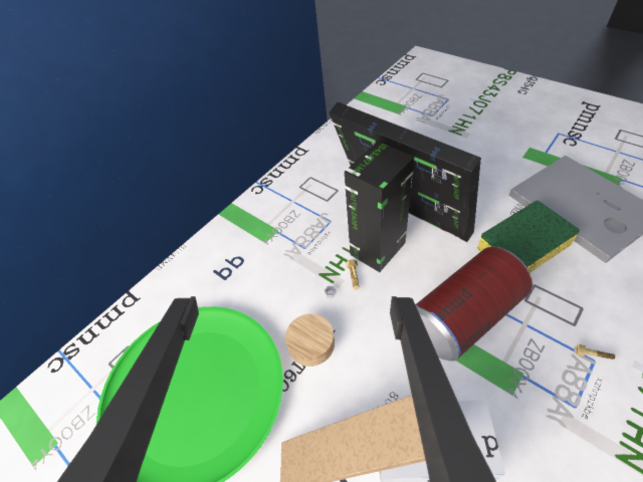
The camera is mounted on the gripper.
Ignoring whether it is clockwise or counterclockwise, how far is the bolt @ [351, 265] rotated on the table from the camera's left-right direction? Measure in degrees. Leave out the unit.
84
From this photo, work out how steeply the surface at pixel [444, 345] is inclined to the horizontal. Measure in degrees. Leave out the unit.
89
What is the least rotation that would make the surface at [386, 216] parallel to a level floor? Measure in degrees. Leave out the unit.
90
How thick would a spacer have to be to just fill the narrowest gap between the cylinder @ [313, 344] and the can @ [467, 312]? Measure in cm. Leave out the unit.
8
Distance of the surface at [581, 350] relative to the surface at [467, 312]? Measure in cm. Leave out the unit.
13
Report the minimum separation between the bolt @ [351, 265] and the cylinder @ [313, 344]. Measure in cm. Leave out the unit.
6
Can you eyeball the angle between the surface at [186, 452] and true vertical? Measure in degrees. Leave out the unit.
90
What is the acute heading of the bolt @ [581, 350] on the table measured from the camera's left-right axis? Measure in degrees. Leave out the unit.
17
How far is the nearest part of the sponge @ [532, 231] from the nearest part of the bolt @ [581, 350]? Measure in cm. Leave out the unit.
9
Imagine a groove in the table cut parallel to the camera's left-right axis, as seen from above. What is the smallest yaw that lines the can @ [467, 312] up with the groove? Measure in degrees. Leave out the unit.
38
